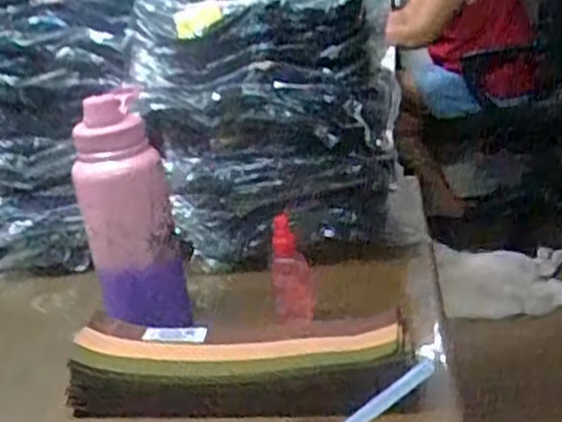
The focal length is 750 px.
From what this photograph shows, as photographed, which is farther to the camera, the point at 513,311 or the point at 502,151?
the point at 502,151

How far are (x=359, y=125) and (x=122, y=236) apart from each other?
282mm

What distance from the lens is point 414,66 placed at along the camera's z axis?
6.713 ft

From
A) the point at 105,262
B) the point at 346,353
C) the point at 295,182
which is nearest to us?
the point at 346,353

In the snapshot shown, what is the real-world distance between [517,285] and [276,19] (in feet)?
5.30

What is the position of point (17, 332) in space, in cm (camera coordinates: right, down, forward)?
(-37.9, 17.5, 108.7)

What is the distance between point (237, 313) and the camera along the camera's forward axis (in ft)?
3.32

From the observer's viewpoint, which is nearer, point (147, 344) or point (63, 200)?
point (147, 344)

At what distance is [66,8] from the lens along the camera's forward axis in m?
0.94

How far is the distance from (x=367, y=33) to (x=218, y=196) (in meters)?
0.26

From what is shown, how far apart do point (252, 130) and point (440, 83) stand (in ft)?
5.20

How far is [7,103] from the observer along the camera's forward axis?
963 mm

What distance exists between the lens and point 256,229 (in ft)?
3.05

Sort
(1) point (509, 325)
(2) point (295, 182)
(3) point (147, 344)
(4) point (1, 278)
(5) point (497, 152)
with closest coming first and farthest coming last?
(3) point (147, 344), (2) point (295, 182), (4) point (1, 278), (1) point (509, 325), (5) point (497, 152)

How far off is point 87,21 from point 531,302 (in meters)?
1.71

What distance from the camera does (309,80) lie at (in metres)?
0.82

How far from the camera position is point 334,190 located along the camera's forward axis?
0.89 meters

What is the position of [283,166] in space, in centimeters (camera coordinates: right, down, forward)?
(0.3, -5.1, 87.2)

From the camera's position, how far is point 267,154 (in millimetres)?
868

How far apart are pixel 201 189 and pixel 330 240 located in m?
0.18

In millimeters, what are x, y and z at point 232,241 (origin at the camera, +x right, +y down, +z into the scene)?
(-61, 38, 951)

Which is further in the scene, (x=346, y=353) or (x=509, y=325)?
(x=509, y=325)

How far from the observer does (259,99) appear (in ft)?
2.73
